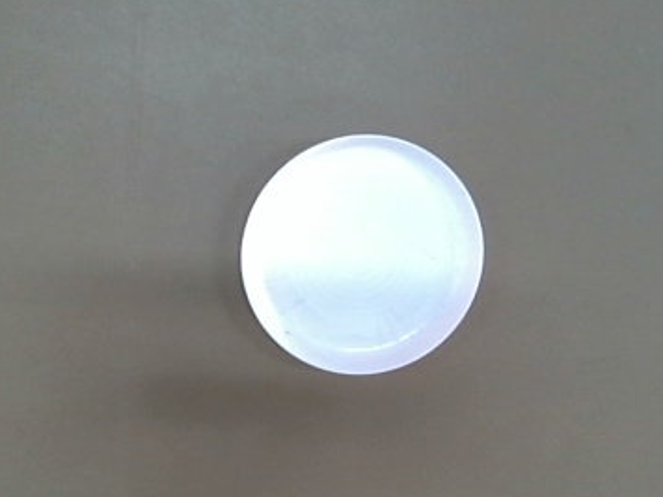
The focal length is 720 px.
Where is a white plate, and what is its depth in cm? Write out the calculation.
Location: (362, 254)
Opposite edges: (241, 255), (483, 255)
Size in pixels = 483 - 241 = 242 px
Physical size: about 18.6 cm
Depth = focal length * physical size / size in pixels = 720 * 18.6 / 242 = 55.3 cm
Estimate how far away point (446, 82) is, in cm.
54.0
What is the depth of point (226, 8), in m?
0.527
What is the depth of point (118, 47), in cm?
53.2
